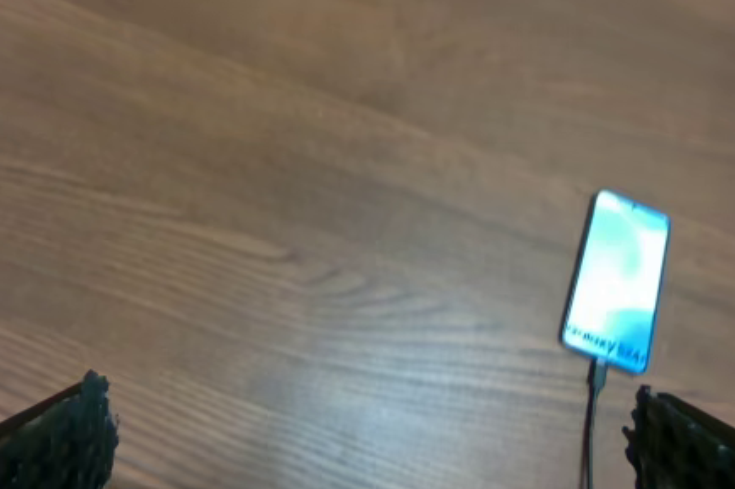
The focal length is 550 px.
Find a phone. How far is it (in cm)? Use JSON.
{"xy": [610, 312], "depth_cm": 47.4}
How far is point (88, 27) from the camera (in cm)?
51.4
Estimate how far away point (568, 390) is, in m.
0.45
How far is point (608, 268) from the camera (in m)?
0.49
